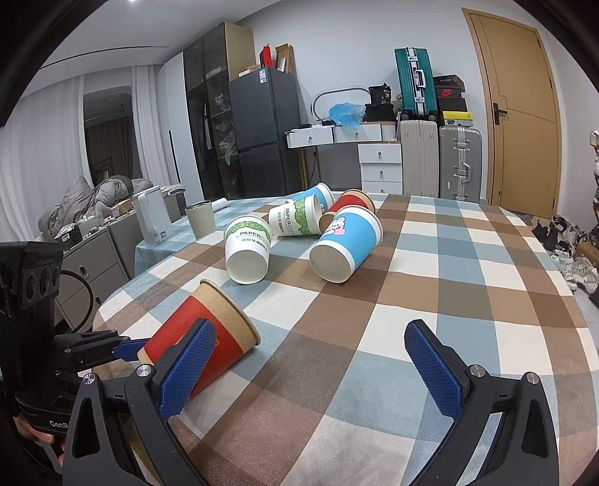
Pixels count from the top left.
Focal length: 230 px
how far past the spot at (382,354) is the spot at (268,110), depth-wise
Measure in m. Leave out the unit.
1.97
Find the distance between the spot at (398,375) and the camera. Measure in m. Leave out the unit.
0.15
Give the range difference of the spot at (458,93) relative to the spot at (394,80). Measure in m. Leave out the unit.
-0.32
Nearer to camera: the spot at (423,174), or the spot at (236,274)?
spot at (236,274)
